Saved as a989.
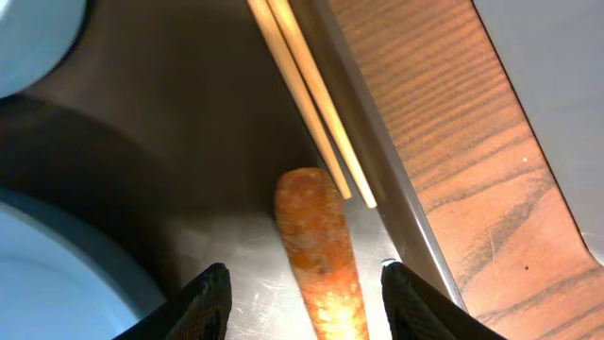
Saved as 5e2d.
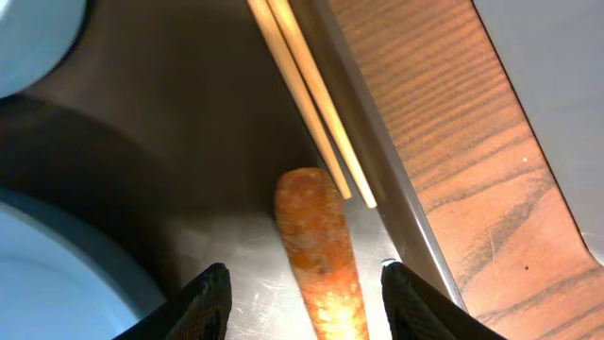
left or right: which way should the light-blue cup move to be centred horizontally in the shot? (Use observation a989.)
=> Right
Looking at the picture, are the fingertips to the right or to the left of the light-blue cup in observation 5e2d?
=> Right
